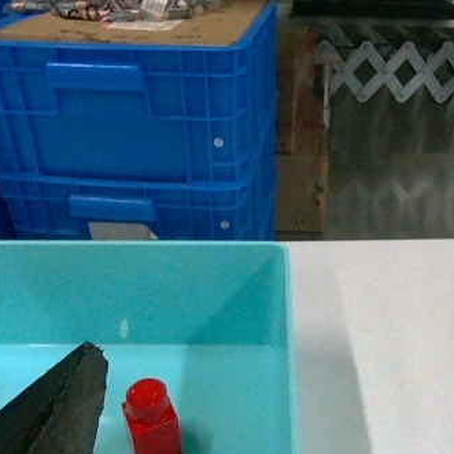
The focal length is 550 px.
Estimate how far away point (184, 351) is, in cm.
46.6
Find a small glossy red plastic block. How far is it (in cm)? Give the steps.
Pixel: (151, 417)
Endpoints: (128, 429), (178, 417)
Size in pixels = sqrt((178 - 128)^2 + (429 - 417)^2) = 51 px
Real size: about 3.2 cm
Distance from the camera = focal length * real size / size in pixels = 550 * 3.2 / 51 = 34.5 cm
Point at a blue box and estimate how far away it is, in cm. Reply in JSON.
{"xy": [111, 113], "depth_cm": 61.7}
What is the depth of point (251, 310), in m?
0.459
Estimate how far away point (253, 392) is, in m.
0.429
